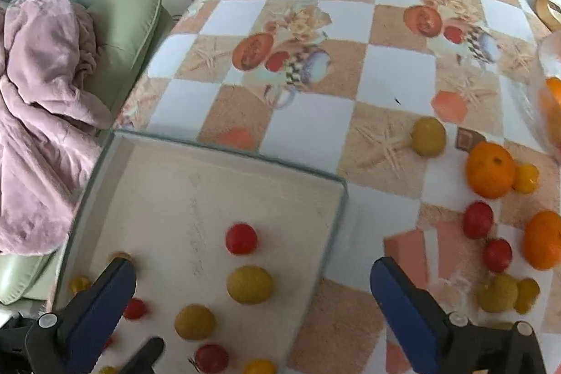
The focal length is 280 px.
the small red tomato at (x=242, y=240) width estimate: 2.1 centimetres.
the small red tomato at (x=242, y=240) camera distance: 17.3 centimetres.
